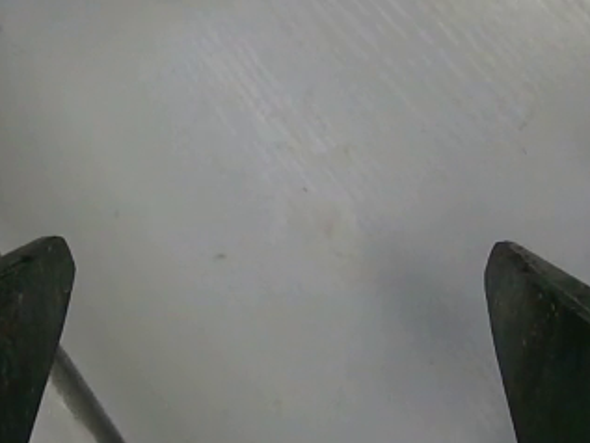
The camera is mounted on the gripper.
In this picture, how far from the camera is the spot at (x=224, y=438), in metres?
Roughly 0.337 metres from the viewpoint.

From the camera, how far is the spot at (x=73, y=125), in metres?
The camera is 0.344 metres from the spot at (x=73, y=125).

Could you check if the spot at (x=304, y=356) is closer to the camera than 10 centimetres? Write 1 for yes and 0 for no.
0

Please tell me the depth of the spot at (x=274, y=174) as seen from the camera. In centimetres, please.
Looks like 30.1 centimetres.

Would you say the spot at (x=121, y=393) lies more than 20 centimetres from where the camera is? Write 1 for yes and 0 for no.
1

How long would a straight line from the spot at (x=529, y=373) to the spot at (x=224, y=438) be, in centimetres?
I get 23.6 centimetres.

